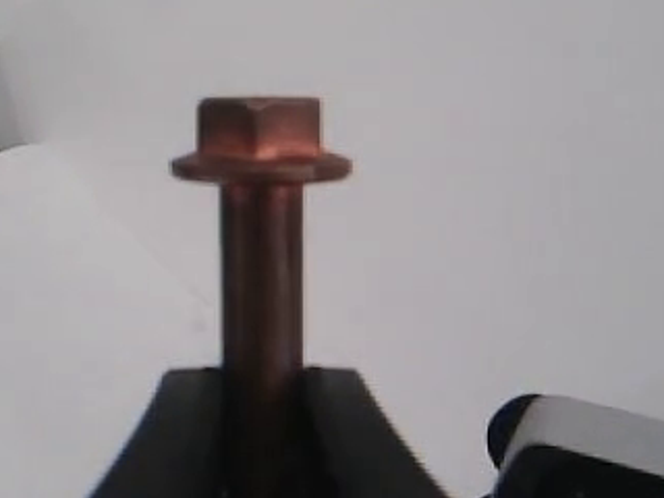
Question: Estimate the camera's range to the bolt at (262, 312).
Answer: I'd estimate 10.8 cm.

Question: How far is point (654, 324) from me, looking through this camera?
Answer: It's roughly 67.3 cm from the lens.

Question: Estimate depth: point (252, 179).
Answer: I'd estimate 10.4 cm.

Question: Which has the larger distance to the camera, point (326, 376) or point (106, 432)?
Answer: Point (106, 432) is the farther one.

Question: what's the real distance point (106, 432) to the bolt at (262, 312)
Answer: Just about 46.6 cm.

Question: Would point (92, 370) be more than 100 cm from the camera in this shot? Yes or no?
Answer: no

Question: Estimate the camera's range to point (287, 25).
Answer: 71.7 cm.

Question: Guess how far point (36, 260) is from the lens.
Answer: It's about 65.4 cm away.

